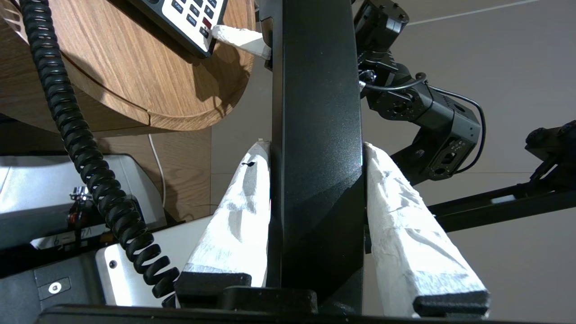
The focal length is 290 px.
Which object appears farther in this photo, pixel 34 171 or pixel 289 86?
pixel 34 171

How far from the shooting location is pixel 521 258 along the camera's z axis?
78.0 centimetres

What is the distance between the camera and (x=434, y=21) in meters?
0.978

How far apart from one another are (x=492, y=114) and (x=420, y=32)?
1.179 ft

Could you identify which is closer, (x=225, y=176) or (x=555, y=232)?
(x=555, y=232)

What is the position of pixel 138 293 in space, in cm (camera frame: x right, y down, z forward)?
(-20.6, 17.7, 40.1)

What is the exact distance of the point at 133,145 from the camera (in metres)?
0.972

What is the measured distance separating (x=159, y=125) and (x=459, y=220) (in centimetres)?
35.6

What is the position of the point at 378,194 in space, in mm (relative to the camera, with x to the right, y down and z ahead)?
(25, 8, 82)

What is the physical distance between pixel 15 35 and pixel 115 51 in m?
0.087

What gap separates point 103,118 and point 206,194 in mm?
1002

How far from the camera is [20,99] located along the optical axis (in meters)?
0.272

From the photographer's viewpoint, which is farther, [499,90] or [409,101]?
[499,90]

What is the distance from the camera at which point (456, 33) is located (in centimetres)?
95.0

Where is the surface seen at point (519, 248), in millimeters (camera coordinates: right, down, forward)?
(627, 225, 783)

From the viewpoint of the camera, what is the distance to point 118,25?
291 millimetres

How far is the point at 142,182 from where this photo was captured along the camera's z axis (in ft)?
2.326

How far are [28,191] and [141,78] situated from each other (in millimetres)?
335

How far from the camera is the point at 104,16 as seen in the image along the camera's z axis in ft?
0.908

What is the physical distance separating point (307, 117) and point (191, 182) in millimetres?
1174

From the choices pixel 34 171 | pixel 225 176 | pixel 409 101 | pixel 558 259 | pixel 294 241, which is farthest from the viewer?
pixel 225 176

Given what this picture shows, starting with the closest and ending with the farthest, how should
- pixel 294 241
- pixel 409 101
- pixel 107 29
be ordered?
pixel 294 241 < pixel 107 29 < pixel 409 101

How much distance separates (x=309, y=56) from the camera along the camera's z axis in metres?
0.103
